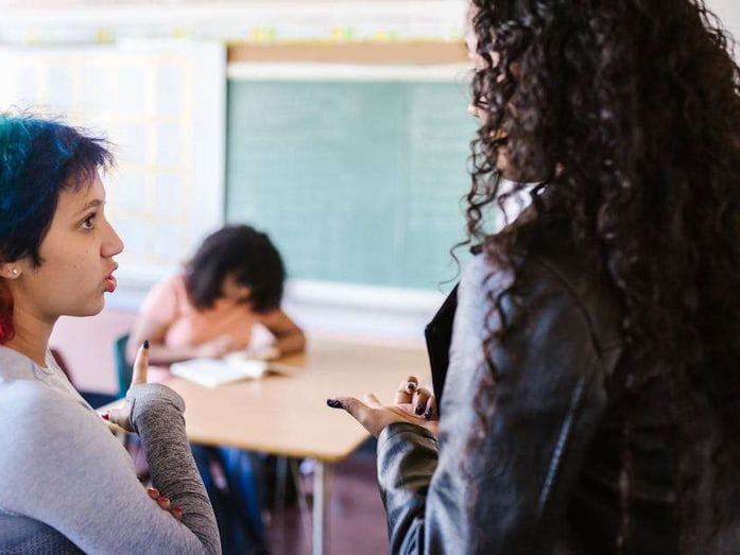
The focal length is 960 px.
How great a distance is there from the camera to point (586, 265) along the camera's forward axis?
0.94m

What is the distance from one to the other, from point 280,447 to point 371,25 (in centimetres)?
245

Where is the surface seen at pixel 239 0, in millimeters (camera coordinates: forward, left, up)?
(4501, 614, 1304)

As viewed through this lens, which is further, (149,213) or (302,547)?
(149,213)

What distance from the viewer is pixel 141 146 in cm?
479

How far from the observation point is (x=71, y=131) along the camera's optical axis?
1173 millimetres

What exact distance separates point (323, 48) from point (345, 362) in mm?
1653

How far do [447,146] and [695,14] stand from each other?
324 cm

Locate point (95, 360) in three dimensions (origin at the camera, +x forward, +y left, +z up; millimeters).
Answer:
(4966, 1439, -434)

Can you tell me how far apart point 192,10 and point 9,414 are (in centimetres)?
388

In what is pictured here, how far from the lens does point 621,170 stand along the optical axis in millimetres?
928

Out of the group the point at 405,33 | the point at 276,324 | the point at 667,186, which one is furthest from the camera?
the point at 405,33

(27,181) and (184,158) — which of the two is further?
(184,158)

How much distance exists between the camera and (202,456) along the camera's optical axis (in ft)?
9.41

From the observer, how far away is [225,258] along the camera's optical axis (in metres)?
3.25

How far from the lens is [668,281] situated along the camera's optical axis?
0.94m

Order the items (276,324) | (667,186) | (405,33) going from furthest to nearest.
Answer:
(405,33) → (276,324) → (667,186)

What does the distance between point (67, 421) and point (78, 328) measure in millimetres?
4126

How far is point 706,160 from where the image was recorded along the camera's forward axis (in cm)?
98

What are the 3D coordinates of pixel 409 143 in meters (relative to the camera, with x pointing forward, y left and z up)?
(4.29, -0.17, 0.59)

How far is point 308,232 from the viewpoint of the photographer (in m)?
4.52

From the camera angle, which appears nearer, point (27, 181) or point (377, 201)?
point (27, 181)

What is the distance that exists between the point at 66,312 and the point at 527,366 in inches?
22.5
